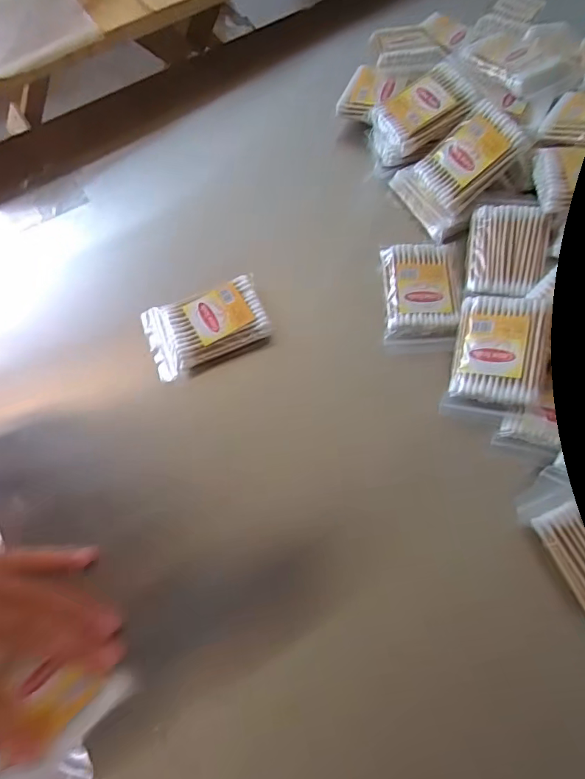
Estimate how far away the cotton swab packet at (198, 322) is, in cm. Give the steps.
Edges: (148, 348), (263, 307)
Physical size ≈ 9.4 cm
Size in pixels = √((263 - 148)² + (348 - 307)²) = 122 px
Focal length ≈ 450 px
Depth = focal length × physical size / size in pixels = 450 × 9.4 / 122 = 34.7 cm
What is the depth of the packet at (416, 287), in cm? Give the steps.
Edges: (421, 243), (421, 342)
Physical size ≈ 7.7 cm
Size in pixels = 342 - 243 = 99 px
Depth = focal length × physical size / size in pixels = 450 × 7.7 / 99 = 35.0 cm
